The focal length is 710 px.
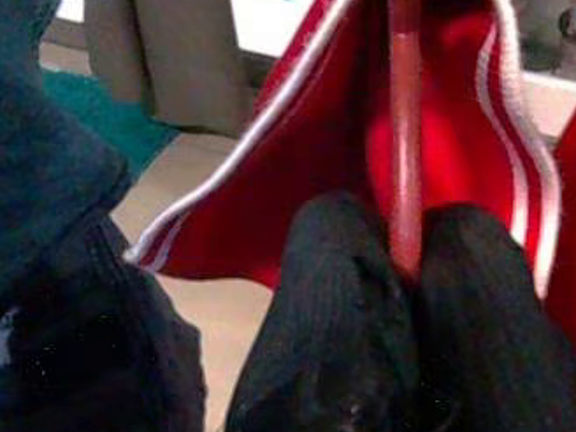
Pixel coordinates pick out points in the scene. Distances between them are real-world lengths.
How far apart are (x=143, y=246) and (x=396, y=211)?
2.69 inches

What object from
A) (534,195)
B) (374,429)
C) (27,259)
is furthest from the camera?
(27,259)

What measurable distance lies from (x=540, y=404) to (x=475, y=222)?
0.03 m

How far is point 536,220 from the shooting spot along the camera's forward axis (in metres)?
0.11

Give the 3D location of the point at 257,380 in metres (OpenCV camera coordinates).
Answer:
(-0.003, 0.015, 0.065)

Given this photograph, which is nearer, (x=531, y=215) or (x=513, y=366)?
(x=513, y=366)

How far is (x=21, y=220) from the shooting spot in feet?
0.80

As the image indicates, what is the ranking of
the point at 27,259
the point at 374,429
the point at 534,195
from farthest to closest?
1. the point at 27,259
2. the point at 534,195
3. the point at 374,429

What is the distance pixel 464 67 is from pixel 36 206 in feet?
0.60

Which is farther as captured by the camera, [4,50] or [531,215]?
[4,50]

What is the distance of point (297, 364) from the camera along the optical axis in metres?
0.06

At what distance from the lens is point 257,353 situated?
68 mm

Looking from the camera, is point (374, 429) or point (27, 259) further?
point (27, 259)

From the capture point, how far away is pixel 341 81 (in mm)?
110

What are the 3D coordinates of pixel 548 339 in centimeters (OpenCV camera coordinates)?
(2.4, 1.2, 6.6)

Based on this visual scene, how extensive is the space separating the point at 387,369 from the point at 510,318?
1.3 cm

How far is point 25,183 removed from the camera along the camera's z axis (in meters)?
0.24

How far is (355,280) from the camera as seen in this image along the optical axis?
7.2cm

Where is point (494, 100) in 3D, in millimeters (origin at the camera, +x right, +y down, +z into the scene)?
(31, -17, 104)

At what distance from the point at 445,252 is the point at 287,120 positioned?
4.3cm

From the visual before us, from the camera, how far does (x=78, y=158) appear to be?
26.3cm

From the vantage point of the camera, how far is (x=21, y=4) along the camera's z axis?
278mm
